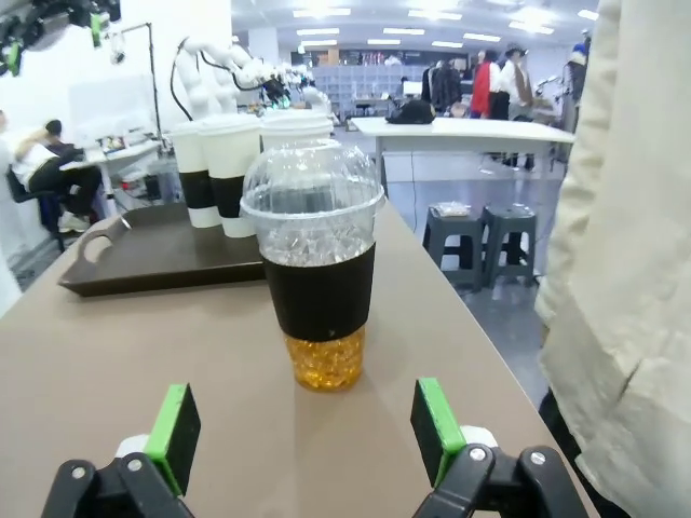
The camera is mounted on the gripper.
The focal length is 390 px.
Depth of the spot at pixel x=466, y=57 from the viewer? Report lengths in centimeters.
Approximately 534.0 cm.

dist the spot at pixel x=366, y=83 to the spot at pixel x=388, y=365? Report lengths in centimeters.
Approximately 592.0 cm.

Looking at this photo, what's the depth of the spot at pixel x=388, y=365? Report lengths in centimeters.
Approximately 31.2 cm.

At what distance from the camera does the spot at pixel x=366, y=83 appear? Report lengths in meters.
Approximately 5.474 m.

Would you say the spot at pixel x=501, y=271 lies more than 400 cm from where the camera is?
No.

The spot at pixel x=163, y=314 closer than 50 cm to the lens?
Yes.

